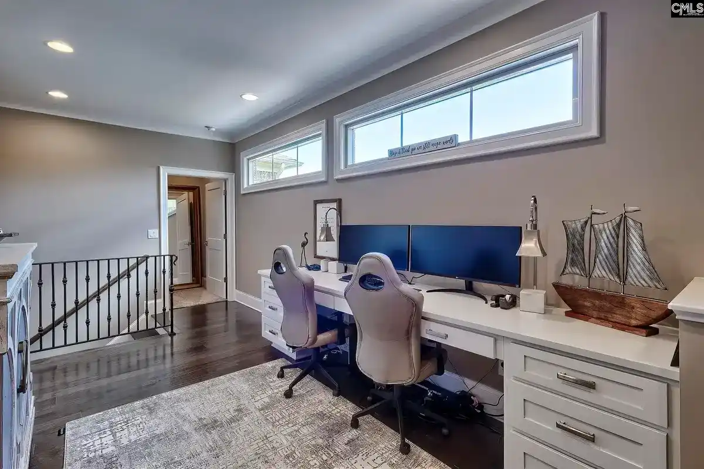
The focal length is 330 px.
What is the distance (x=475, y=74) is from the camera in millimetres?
2262

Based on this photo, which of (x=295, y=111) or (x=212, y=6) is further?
(x=295, y=111)

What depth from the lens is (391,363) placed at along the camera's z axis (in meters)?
1.87

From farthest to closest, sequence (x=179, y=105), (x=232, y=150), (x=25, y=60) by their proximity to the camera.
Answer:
(x=232, y=150)
(x=179, y=105)
(x=25, y=60)

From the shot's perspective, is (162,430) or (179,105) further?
(179,105)

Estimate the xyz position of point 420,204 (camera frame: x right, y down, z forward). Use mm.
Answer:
(536, -233, 2623)

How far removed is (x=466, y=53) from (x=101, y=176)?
4.51 m

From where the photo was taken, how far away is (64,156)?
4066 millimetres

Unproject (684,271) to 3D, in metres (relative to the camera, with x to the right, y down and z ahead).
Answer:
(1.54, 0.17, 1.55)

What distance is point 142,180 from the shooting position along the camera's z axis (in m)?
4.59

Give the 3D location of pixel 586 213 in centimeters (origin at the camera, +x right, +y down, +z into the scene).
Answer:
(128, -11, 183)

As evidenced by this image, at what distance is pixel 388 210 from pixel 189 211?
212 inches

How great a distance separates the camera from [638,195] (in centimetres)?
166

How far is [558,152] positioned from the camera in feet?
6.28

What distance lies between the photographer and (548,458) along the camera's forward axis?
1.37 meters

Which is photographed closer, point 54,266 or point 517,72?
point 517,72

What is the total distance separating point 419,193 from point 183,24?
203 cm

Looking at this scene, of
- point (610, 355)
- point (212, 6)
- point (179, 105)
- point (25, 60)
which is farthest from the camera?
point (179, 105)

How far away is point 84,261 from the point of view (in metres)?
3.30

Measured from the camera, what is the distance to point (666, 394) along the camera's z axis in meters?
1.10

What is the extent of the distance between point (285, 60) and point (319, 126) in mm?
892

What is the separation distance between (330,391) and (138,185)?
3870 millimetres

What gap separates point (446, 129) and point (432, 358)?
1.64 meters
